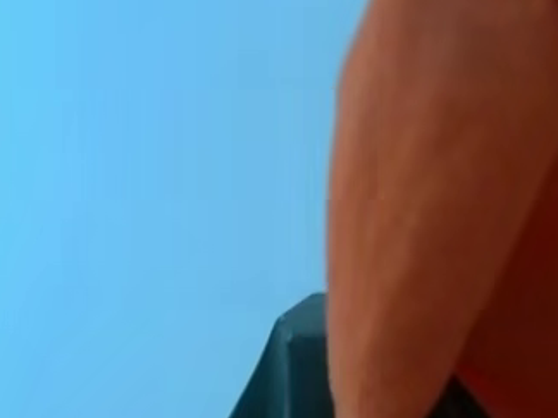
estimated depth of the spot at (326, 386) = 7 centimeters.
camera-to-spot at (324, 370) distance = 7 centimeters.
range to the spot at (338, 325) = 7 centimeters.
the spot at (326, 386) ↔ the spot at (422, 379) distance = 1 centimeter.
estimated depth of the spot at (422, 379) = 6 centimeters.
